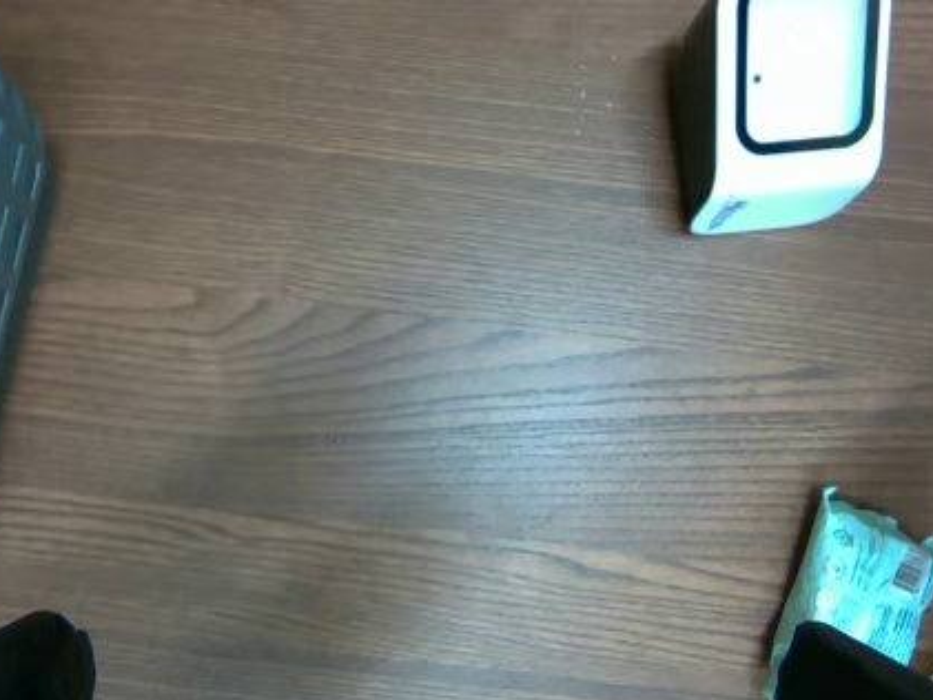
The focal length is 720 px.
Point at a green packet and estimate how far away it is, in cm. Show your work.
Location: (867, 577)
Edges: (791, 592), (917, 634)
Size in the image = √((917 − 791)² + (634 − 592)²) = 133 px
Actual size ≈ 7.2 cm
Distance = focal length × actual size / size in the image = 720 × 7.2 / 133 = 39.0 cm
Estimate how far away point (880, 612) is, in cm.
39.1
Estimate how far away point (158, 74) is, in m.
0.418
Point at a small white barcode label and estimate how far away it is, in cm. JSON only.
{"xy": [911, 572], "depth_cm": 39.4}
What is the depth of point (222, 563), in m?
0.397
